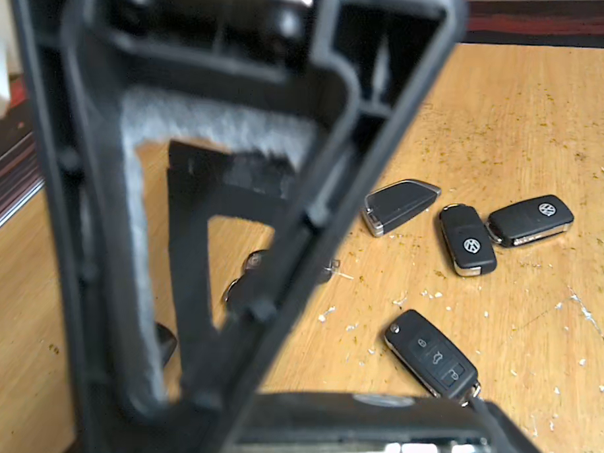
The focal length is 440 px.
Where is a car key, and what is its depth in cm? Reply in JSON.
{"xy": [417, 341], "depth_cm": 31.2}
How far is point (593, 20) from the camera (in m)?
0.565
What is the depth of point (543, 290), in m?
0.341
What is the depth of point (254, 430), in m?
0.073
